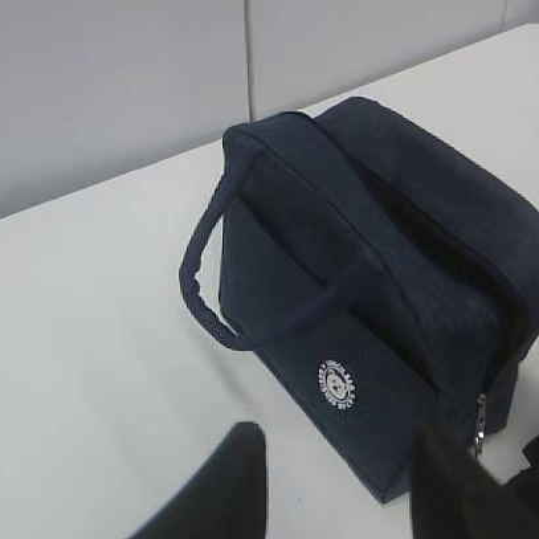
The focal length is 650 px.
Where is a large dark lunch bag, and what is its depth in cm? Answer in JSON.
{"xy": [393, 285], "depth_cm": 33.2}
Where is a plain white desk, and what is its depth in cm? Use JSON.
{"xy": [62, 343], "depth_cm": 51.4}
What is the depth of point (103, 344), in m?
0.515
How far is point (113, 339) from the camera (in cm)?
52.0
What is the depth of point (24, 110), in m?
0.566
